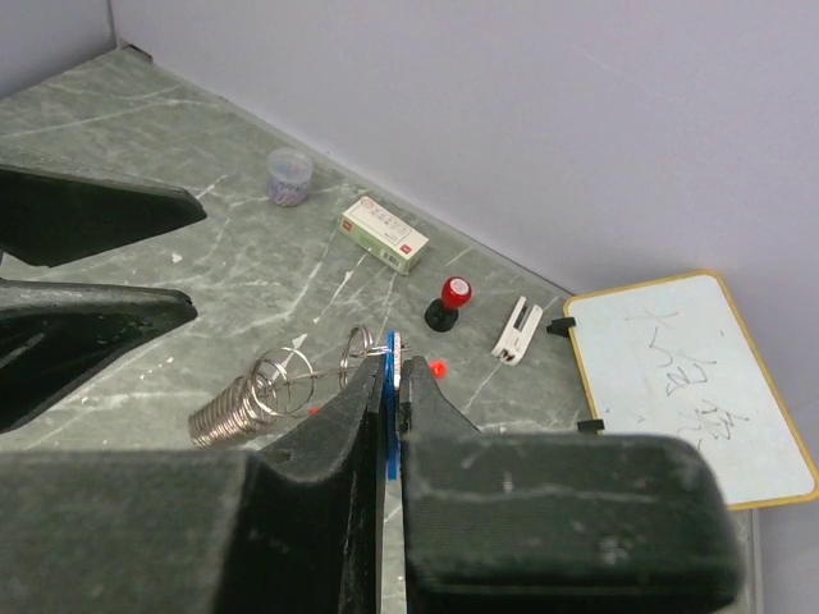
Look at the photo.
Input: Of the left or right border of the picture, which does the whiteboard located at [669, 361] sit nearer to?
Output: right
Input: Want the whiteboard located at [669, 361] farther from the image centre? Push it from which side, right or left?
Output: left
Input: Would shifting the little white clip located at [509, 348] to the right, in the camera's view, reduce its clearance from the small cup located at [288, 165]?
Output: no
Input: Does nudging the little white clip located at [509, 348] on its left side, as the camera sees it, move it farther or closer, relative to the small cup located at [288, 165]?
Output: farther
